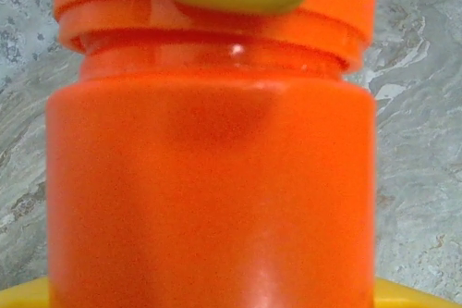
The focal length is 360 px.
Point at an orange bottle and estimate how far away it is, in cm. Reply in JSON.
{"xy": [210, 136], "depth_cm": 4.7}
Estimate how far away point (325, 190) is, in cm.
5.1
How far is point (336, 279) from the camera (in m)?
0.052
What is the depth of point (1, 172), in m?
0.403
